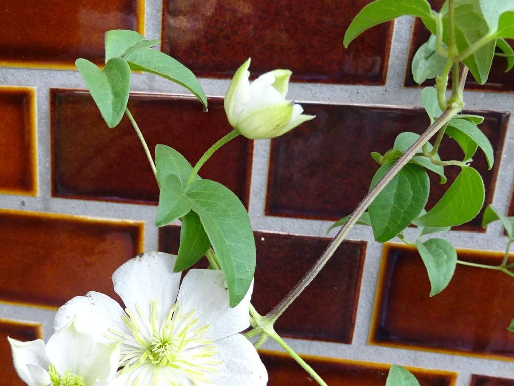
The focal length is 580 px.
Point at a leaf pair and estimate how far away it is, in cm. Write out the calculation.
Location: (205, 220)
Opposite edges: (156, 147), (249, 286)
Size in the image = sqrt((249 - 156)**2 + (286 - 147)**2) = 167 px
True size ~ 6.0 cm
Depth = focal length * true size / size in the image = 580 * 6.0 / 167 = 20.8 cm
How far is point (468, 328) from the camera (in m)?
0.326
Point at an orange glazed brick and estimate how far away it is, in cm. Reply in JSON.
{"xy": [345, 383], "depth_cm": 34.6}
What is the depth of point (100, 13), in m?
0.305
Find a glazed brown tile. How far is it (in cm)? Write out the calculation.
Location: (348, 164)
Opposite edges: (269, 171), (504, 137)
Size in the image = sqrt((504 - 269)**2 + (171 - 137)**2) = 237 px
True size ~ 12.8 cm
Depth = focal length * true size / size in the image = 580 * 12.8 / 237 = 31.3 cm
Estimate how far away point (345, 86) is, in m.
0.300
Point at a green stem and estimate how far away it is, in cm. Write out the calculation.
Location: (358, 213)
Opposite edges: (269, 318), (450, 108)
Size in the image = sqrt((450 - 269)**2 + (318 - 108)**2) = 277 px
True size ~ 10.7 cm
Depth = focal length * true size / size in the image = 580 * 10.7 / 277 = 22.4 cm
